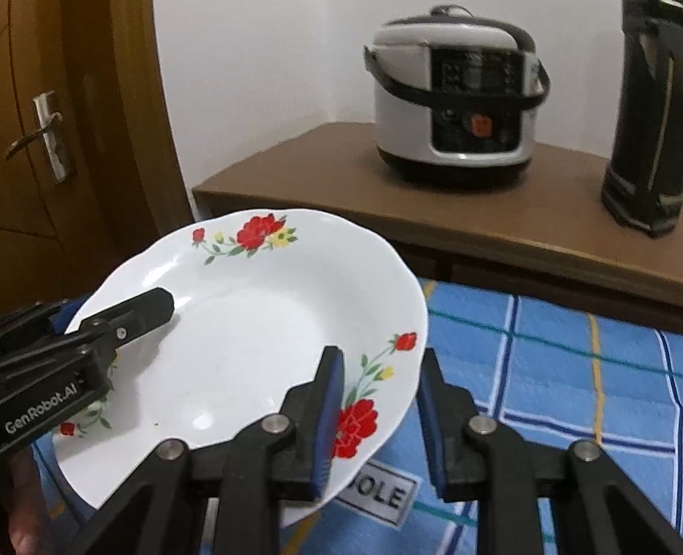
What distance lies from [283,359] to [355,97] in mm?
691

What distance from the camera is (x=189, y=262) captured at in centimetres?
18.7

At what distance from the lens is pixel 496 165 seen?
34.6cm

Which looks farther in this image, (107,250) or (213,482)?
(107,250)

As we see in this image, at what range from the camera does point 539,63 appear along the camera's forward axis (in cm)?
31.3

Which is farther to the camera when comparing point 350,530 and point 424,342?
point 350,530

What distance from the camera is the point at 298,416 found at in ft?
0.285

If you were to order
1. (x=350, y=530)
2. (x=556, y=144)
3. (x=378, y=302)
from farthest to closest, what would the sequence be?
(x=556, y=144) > (x=350, y=530) > (x=378, y=302)

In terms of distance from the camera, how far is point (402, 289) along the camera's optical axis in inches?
5.35

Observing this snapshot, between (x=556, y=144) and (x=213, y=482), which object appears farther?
(x=556, y=144)

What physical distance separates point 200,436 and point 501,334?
0.232 metres

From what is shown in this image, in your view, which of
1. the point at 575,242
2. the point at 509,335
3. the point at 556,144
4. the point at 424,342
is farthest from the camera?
the point at 556,144

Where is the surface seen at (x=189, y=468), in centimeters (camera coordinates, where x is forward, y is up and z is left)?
(6.7, -4.4, 3.6)

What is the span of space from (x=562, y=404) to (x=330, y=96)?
74.2 cm

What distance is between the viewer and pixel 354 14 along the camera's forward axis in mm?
574

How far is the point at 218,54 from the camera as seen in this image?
433mm

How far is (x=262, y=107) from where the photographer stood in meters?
0.559

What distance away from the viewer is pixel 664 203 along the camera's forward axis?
0.249m

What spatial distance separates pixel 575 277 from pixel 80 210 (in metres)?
0.729

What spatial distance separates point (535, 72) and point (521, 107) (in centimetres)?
5.5

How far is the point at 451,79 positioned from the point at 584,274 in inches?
9.26

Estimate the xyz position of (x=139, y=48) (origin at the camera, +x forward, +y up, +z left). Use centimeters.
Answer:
(31.6, 28.2, 26.5)

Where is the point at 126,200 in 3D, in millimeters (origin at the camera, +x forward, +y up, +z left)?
(451, 113, 332)
